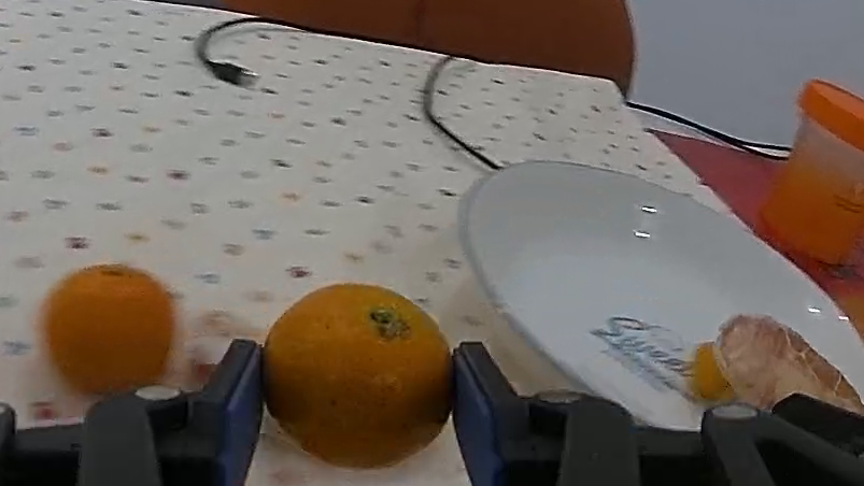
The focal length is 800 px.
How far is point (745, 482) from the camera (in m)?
0.08
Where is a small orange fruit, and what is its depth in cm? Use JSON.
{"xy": [355, 362], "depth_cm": 13.2}
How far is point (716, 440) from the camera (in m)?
0.09
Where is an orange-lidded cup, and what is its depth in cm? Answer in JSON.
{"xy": [851, 148], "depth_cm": 47.0}
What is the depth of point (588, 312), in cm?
34.5
